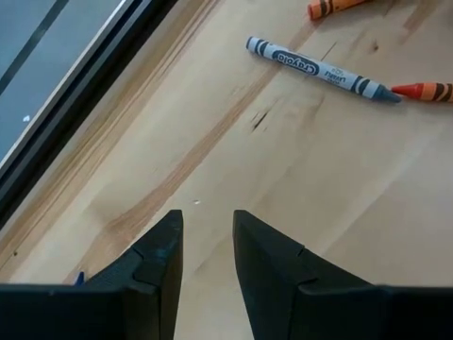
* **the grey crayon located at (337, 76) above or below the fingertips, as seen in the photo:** above
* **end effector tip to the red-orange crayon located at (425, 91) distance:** 5 in
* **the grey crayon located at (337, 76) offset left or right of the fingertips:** 3 in right
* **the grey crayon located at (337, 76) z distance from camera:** 7 in
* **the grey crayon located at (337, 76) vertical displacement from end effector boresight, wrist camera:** 2 in up
